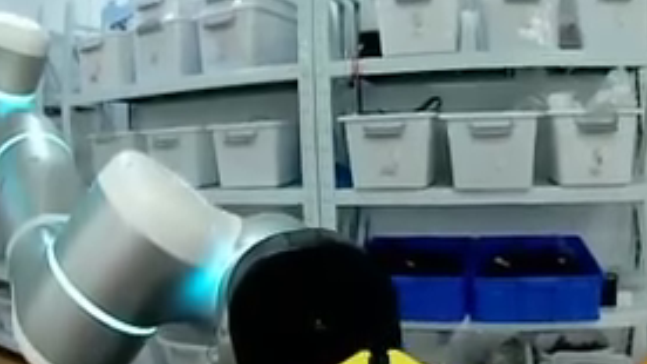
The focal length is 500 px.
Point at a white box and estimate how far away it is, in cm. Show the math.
Position in the image: (491, 144)
Edges: (451, 150), (535, 150)
Span in pixels = 535 - 451 = 84 px
Actual span ≈ 24.9 cm
Depth = focal length × actual span / span in pixels = 500 × 24.9 / 84 = 148.2 cm
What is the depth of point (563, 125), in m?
1.385
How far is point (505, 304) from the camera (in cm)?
145.8
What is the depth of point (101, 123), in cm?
226.3
